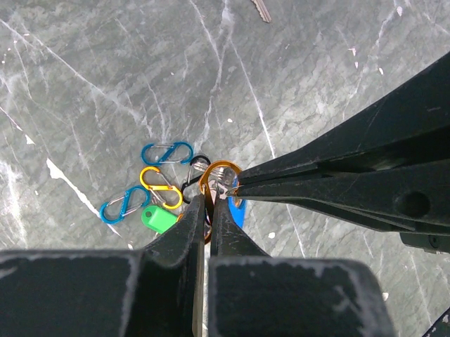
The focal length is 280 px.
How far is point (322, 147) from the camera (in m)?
0.11
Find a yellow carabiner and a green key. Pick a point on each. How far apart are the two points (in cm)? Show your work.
Yellow carabiner: pixel (152, 187), depth ≈ 27.4 cm
Green key: pixel (155, 217), depth ≈ 27.4 cm
Difference across the image ≈ 3.0 cm
Depth difference = 27.4 − 27.4 = 0.0 cm
Distance = √(difference across the image² + depth difference²) = √(3.0² + 0.0²) = 3.0 cm
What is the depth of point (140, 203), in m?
0.28
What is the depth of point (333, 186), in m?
0.10
